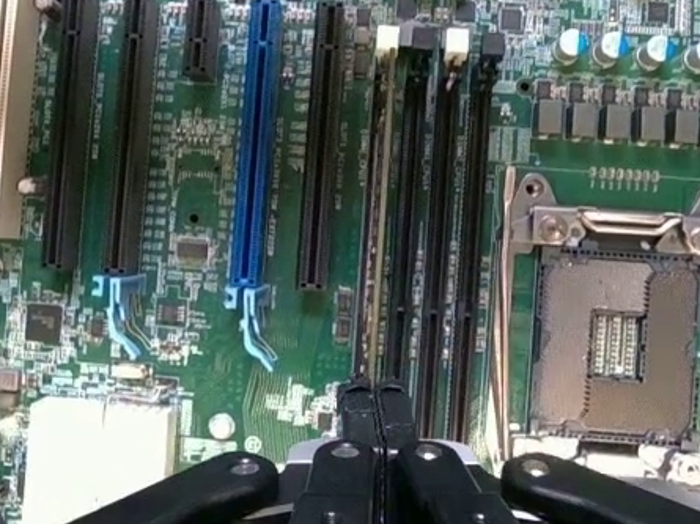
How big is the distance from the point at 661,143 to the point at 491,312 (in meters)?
0.074

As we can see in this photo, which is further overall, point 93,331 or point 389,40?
point 93,331

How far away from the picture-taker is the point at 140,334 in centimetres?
19.9

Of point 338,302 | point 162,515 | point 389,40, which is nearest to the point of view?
point 162,515

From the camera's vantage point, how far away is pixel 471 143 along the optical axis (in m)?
0.193

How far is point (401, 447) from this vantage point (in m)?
0.120

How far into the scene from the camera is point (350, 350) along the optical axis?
0.197m

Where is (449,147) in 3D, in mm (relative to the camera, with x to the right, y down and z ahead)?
(31, -36, 193)

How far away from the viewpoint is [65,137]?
0.619 ft

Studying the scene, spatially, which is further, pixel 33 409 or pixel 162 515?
pixel 33 409

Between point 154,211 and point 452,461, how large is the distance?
0.129m

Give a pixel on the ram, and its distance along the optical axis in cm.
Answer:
[373, 206], 19.5 cm

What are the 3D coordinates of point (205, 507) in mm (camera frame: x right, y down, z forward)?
(-22, 36, 93)

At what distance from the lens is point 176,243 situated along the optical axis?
0.198 m

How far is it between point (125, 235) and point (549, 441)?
0.145 meters

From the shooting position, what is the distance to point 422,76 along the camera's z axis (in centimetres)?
18.8

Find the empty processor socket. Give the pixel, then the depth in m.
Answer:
[614, 332], 0.195 m

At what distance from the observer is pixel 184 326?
0.198 meters

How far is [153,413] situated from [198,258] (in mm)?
50
